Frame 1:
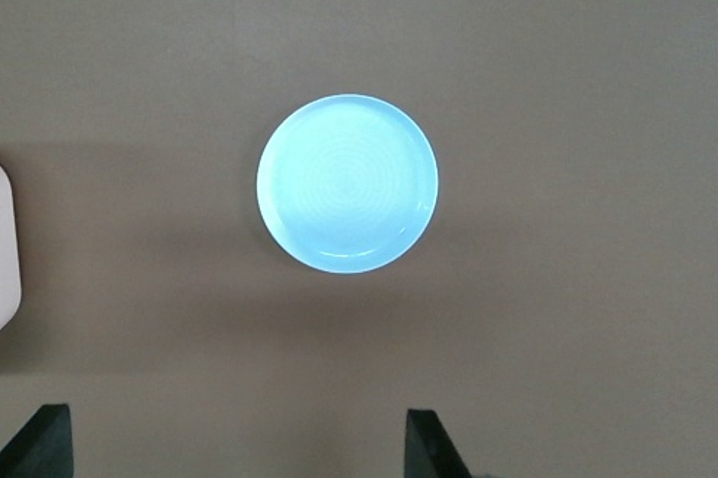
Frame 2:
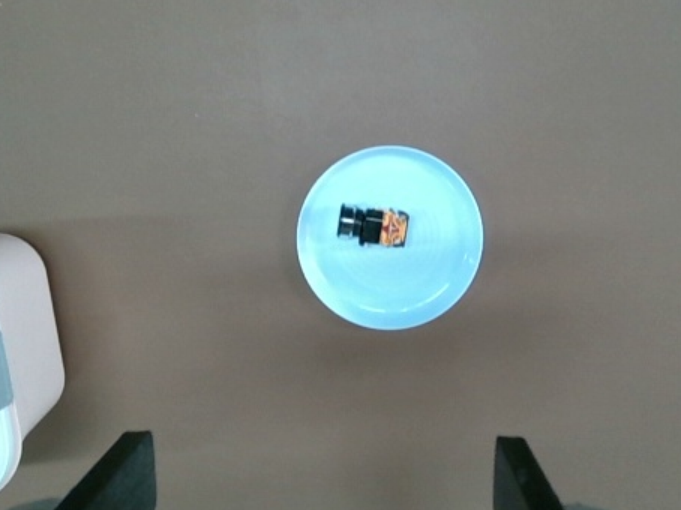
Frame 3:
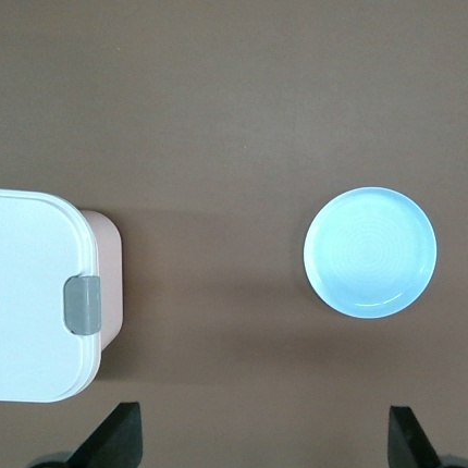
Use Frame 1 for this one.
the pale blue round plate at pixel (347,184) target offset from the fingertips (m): right by 0.084; up by 0.043; forward by 0.435
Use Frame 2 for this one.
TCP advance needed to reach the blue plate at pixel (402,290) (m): 0.432
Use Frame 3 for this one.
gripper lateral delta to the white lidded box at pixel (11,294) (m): left by 0.298
